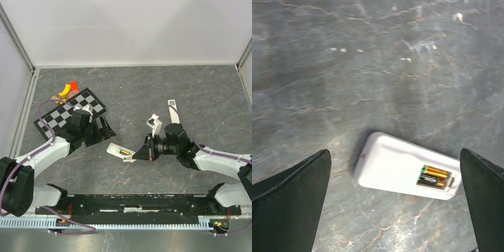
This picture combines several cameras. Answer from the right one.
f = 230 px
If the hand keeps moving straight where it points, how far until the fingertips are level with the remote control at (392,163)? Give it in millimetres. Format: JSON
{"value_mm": 21}
